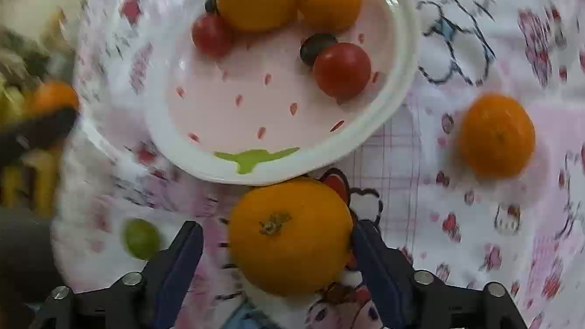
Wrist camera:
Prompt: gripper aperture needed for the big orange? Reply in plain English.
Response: Width-wise, the big orange comes in at 2.3 inches.

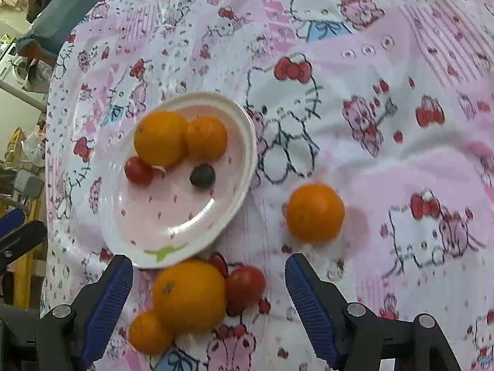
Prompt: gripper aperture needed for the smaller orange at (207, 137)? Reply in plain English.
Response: Width-wise, the smaller orange at (207, 137) comes in at 1.6 inches.

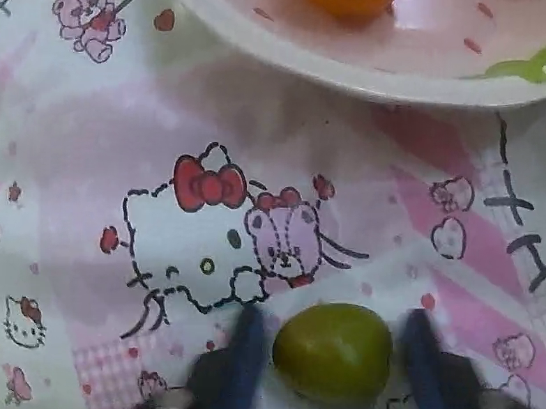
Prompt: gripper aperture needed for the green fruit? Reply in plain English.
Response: Width-wise, the green fruit comes in at 1.2 inches.

